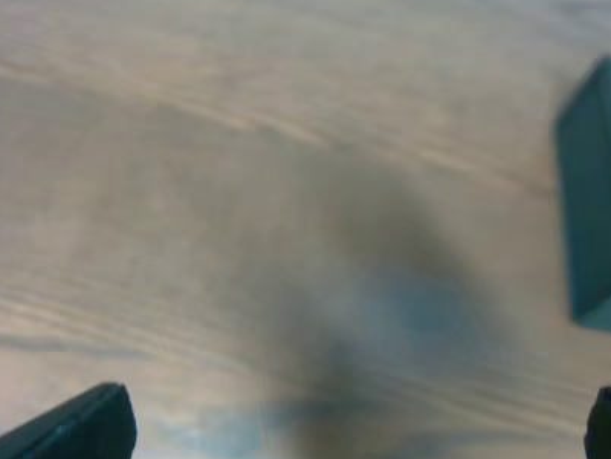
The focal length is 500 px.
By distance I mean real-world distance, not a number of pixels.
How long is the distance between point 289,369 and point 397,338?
7.1 centimetres

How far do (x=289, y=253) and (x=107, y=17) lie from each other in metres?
0.268

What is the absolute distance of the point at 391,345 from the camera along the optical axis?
0.308 m

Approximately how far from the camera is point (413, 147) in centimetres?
38.6

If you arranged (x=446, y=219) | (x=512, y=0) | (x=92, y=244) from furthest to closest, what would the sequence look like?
(x=512, y=0) > (x=446, y=219) > (x=92, y=244)

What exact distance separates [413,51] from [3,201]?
34.0cm

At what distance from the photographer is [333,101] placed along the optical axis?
1.326 ft

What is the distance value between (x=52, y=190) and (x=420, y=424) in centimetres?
28.3

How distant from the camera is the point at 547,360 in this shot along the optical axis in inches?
12.08

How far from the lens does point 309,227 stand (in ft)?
1.136

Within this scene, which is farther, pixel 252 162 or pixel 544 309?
pixel 252 162

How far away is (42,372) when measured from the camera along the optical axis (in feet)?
0.962

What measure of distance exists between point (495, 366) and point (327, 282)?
0.120 metres

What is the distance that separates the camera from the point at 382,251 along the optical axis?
0.340 metres

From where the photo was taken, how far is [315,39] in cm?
43.9

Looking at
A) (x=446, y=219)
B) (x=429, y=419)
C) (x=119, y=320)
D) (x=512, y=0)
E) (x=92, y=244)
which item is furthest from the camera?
(x=512, y=0)

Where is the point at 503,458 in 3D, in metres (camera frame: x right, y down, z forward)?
(0.116, 0.134, 0.278)

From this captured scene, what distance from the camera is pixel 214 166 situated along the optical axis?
367mm

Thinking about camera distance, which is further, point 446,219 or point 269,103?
point 269,103

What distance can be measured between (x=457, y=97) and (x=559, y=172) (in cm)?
10.6

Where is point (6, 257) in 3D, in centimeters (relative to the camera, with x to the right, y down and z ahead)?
(-18.4, 1.8, 32.6)

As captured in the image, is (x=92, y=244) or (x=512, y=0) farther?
(x=512, y=0)

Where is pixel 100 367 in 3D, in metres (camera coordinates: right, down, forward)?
(-0.117, 0.079, 0.296)
